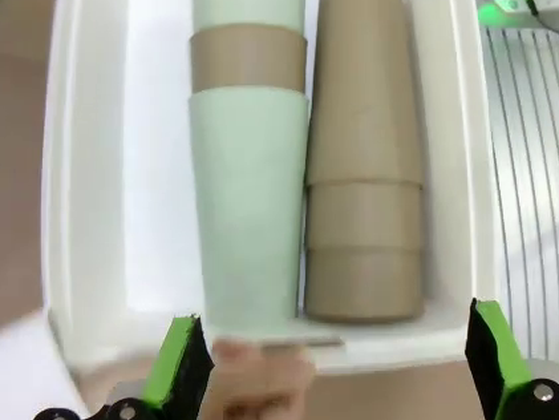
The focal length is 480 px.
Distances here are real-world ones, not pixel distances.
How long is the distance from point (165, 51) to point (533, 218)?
0.58m

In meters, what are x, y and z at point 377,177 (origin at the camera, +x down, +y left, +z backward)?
(-0.019, -0.058, -0.278)

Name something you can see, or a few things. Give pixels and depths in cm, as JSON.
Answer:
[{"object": "cups", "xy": [260, 169], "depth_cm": 27.9}]

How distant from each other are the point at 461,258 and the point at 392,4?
17.4 centimetres

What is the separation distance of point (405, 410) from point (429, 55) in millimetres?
366

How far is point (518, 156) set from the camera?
672 mm

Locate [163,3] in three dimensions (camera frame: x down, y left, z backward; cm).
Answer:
(-15.6, 8.9, -33.5)

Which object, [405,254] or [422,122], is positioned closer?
[405,254]

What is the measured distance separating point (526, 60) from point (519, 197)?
237 mm

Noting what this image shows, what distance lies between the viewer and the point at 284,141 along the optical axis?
283 millimetres

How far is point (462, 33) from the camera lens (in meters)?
0.27

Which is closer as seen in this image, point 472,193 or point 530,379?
point 530,379

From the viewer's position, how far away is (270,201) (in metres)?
0.28

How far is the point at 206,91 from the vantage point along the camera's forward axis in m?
0.28

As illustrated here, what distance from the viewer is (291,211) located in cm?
29.0

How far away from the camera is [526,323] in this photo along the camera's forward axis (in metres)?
0.63

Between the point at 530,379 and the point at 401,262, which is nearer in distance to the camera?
the point at 530,379

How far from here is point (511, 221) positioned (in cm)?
65.4
